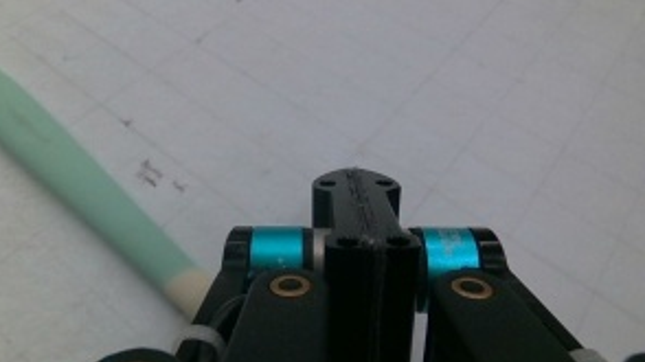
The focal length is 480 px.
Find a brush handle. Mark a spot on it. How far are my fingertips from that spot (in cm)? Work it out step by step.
Where the fingertips would meet: at (345, 220), depth ≈ 11.4 cm
Brush handle: at (3, 106), depth ≈ 14.3 cm
Forward = object depth - fingertip depth = 14.3 - 11.4 = 2.9 cm
Right of the fingertips ≈ -10.1 cm
Down from the fingertips ≈ -3.2 cm
Distance = √(forward² + right² + down²) = √(2.9² + (-10.1)² + (-3.2)²) = 11.0 cm
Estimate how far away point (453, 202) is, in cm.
13.4
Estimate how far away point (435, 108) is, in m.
0.154
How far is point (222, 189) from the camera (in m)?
0.133
